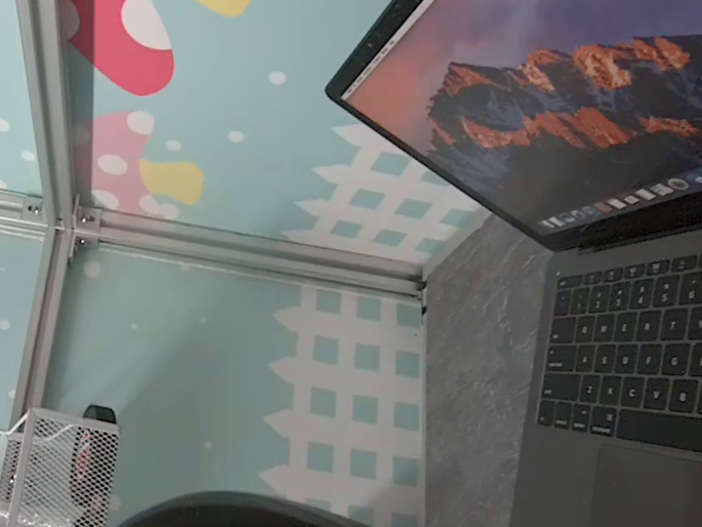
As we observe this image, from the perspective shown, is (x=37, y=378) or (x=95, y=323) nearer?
(x=37, y=378)

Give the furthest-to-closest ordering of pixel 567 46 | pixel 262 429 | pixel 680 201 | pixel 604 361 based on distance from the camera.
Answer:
pixel 262 429 > pixel 604 361 > pixel 680 201 > pixel 567 46

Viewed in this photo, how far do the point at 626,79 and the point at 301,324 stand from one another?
0.501 meters

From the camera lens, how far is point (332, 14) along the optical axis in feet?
1.850

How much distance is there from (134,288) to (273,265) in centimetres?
16.6

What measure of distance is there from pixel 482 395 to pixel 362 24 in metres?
0.309

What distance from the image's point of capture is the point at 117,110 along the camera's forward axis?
0.640 meters

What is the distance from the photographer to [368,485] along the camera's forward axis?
77.9 cm

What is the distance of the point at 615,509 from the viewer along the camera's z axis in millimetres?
469

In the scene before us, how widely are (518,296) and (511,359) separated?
5.0 cm

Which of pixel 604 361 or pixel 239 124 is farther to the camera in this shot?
pixel 239 124

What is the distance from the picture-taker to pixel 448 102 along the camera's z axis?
47.3 centimetres

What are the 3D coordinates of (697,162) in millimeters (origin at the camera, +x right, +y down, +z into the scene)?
(167, -43, 423)

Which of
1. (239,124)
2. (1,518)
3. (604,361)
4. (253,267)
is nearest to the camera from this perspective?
(604,361)

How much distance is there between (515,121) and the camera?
1.505 ft

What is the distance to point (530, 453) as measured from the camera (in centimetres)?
56.3

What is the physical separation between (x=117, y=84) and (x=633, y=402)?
462 mm

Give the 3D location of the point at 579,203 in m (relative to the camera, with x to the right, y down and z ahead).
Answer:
(0.137, -0.031, 0.507)

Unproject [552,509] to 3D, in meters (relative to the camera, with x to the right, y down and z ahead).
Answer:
(0.138, 0.166, 0.525)

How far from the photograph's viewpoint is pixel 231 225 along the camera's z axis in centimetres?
80.4

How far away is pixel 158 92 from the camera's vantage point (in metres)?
0.623

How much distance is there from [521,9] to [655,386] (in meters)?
0.224

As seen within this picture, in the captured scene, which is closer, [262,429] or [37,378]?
[37,378]
